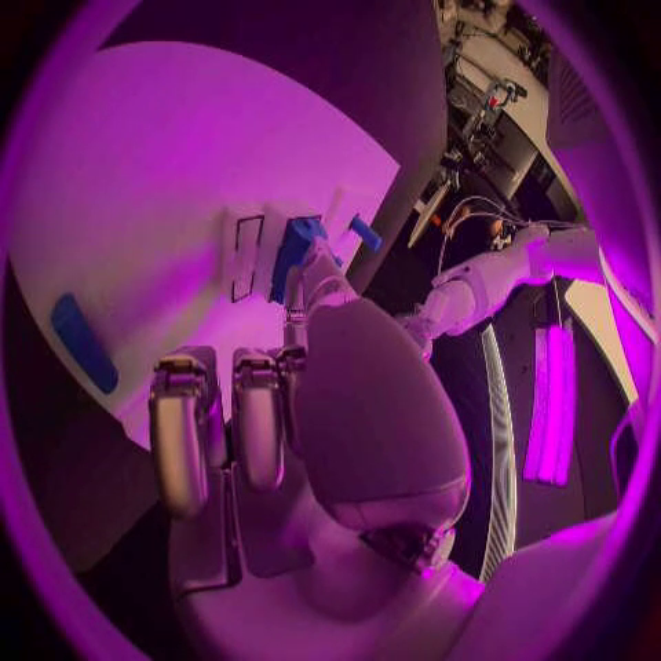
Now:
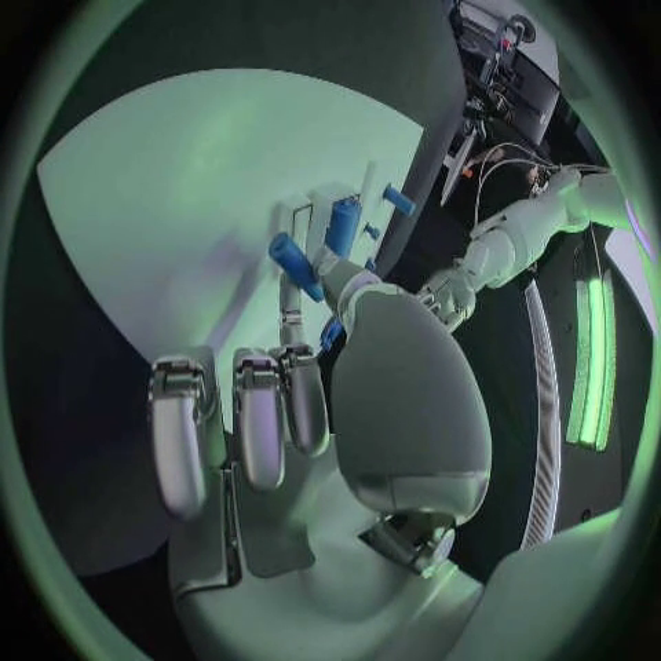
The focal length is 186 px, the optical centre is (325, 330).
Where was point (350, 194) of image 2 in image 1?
[309, 215]
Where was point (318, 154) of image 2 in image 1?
[279, 164]
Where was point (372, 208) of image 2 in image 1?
[336, 236]
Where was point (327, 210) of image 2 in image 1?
[281, 226]
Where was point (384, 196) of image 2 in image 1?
[351, 226]
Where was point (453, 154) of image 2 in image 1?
[425, 201]
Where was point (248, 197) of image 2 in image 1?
[190, 194]
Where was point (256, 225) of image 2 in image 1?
[197, 228]
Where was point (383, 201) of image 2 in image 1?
[349, 231]
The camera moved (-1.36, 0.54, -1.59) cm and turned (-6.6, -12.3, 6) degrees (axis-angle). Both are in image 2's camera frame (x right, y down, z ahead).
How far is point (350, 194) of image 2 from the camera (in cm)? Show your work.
In image 1: (309, 215)
Lens distortion: too large to triangulate
Estimated depth ≈ 14.3 cm
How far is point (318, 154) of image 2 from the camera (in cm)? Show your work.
In image 1: (279, 164)
Lens distortion: too large to triangulate
Estimated depth ≈ 11.3 cm
